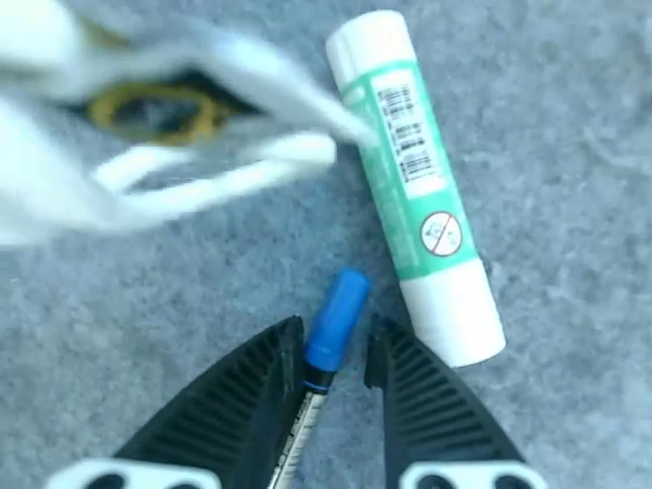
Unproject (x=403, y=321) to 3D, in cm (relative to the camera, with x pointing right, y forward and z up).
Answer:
(1.7, 11.9, -2.0)

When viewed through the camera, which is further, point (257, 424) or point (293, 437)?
point (293, 437)

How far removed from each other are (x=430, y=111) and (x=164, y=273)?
8.2cm

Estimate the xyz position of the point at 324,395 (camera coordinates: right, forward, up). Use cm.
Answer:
(-0.4, 11.9, -3.9)

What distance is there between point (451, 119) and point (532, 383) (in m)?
0.07

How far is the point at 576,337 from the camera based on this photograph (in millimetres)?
113

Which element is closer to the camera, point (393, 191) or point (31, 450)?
point (393, 191)

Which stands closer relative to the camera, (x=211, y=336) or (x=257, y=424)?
(x=257, y=424)

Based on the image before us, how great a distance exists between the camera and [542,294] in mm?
114

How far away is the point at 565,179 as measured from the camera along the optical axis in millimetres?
113

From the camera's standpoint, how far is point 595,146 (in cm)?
11.2

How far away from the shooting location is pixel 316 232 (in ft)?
0.40

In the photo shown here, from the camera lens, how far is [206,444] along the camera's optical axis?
84 millimetres

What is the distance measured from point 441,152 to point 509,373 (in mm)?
58

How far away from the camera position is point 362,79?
105 millimetres

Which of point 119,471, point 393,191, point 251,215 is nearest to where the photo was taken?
point 119,471

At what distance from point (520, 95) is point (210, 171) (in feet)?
0.27

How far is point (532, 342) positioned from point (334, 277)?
52 millimetres

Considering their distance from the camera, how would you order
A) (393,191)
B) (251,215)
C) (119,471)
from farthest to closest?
(251,215) → (393,191) → (119,471)

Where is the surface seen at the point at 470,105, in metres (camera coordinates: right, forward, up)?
(0.033, 0.115, 0.035)

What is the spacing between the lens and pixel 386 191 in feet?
0.34

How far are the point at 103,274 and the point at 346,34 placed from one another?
0.09 m

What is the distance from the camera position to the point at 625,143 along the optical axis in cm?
11.1
